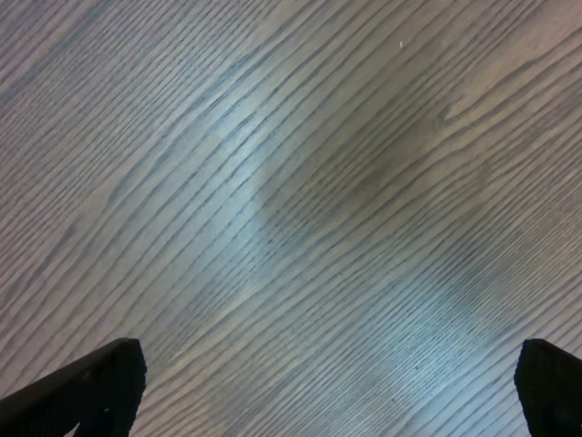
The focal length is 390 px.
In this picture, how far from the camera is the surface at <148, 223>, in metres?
0.286 m
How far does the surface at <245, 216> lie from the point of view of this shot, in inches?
11.1 in
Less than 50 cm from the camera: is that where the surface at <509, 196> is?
Yep
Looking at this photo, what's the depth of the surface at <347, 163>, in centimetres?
27.3 cm
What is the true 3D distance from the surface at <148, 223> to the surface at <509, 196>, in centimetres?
26.1 cm
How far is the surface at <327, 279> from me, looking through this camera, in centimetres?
29.1 cm
